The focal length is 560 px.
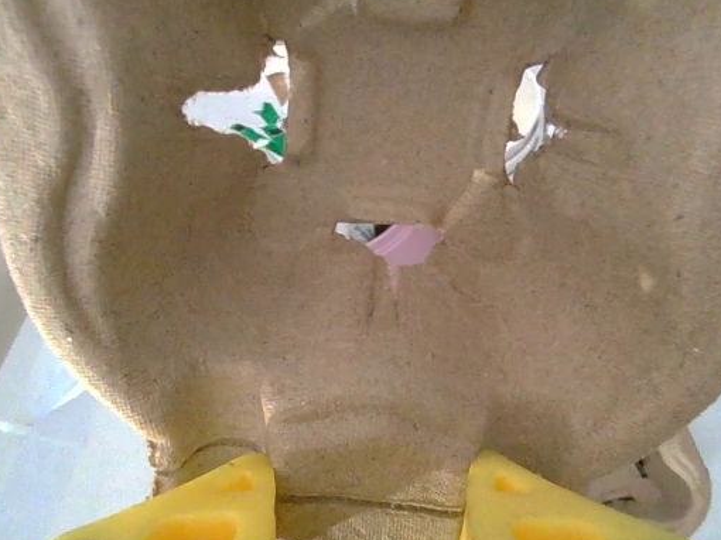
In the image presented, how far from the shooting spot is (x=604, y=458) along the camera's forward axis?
0.274 ft

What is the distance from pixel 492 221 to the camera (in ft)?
0.331

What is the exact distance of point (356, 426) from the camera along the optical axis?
3.23 inches

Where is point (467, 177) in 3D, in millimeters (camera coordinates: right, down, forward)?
(20, -17, 104)

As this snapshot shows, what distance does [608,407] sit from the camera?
0.269 ft

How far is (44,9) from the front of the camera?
62 mm

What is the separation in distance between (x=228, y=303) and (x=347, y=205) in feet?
0.095

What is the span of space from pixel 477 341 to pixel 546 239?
0.068 feet

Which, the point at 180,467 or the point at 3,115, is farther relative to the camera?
the point at 180,467

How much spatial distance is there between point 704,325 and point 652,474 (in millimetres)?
356

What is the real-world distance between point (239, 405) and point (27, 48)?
0.056 metres

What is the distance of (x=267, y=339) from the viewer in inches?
3.52

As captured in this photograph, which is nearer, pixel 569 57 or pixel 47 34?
pixel 47 34

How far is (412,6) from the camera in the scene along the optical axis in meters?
0.092

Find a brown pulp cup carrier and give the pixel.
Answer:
(382, 231)

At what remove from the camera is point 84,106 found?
0.067 metres

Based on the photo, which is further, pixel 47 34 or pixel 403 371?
pixel 403 371

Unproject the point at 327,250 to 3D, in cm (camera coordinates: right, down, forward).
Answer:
(-0.6, -0.3, 10.0)
